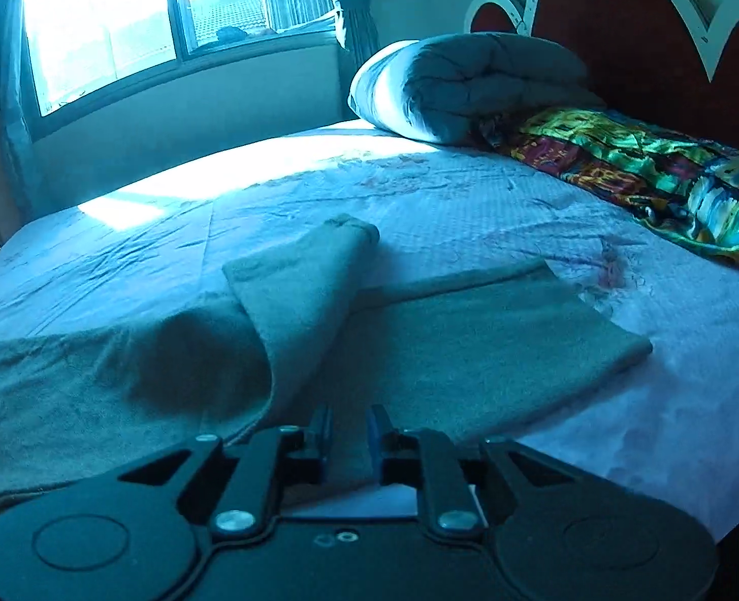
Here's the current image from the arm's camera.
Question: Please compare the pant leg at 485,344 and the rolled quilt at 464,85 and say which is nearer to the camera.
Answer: the pant leg

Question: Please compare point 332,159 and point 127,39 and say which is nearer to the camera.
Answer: point 332,159

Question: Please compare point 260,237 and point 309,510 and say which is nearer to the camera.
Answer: point 309,510

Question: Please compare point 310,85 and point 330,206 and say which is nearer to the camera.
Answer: point 330,206

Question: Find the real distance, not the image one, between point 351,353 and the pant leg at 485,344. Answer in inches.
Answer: approximately 3.3 inches

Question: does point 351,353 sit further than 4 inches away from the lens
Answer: yes

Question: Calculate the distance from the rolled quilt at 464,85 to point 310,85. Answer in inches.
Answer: approximately 45.7 inches

